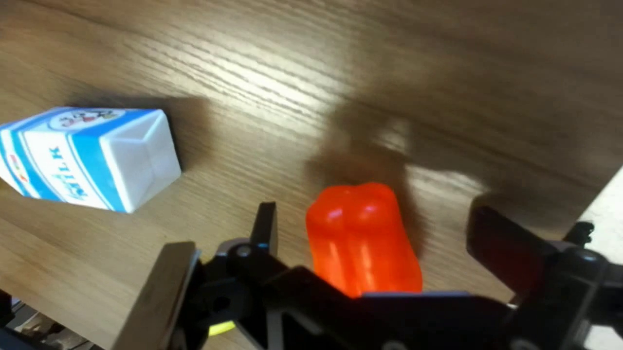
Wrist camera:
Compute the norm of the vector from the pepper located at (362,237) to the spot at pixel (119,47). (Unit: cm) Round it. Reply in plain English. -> From the pepper located at (362,237) to the spot at pixel (119,47) it is 15 centimetres.
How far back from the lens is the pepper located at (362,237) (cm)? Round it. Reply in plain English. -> The z-distance from the camera to the pepper located at (362,237) is 14 centimetres.
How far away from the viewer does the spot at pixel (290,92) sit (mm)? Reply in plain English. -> The spot at pixel (290,92) appears at a camera distance of 158 millimetres.
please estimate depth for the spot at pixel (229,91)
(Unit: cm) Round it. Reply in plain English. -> In camera coordinates, the spot at pixel (229,91) has a depth of 17 centimetres.
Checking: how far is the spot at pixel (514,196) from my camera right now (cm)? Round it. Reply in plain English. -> Along the camera's viewing axis, the spot at pixel (514,196) is 15 centimetres out.
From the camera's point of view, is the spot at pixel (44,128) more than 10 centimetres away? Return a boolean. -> true
